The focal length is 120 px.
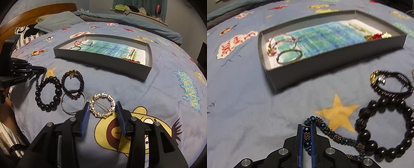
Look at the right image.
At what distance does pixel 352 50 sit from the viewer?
16.5 cm

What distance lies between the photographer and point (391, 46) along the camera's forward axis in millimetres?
193

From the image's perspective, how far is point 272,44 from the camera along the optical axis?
0.261m

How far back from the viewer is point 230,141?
4.20 inches

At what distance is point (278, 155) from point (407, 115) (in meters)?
0.158

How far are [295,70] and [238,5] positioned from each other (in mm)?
1114

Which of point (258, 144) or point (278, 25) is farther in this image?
point (278, 25)

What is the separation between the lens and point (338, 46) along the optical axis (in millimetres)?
225

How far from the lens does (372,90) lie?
0.485ft

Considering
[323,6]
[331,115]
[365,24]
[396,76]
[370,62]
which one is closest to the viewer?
[331,115]

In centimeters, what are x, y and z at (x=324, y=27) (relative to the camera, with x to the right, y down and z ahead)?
(3.7, -15.1, 29.9)

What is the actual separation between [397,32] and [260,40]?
0.318 meters

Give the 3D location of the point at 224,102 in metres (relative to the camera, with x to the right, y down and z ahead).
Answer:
(-0.139, 0.026, 0.159)

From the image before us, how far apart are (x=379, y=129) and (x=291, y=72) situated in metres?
0.130

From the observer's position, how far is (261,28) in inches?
14.64

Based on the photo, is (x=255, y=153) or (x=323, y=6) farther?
(x=323, y=6)

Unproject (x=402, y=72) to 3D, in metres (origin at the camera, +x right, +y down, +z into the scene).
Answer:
(0.156, -0.025, 0.163)

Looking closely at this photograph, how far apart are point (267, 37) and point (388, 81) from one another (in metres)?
0.281

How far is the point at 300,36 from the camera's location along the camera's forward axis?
0.273 meters

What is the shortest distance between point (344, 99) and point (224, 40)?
48.8cm

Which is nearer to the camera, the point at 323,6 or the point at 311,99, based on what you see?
the point at 311,99

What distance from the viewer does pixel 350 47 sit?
160 millimetres

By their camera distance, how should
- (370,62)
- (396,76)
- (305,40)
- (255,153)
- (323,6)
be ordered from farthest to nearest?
(323,6)
(305,40)
(370,62)
(396,76)
(255,153)
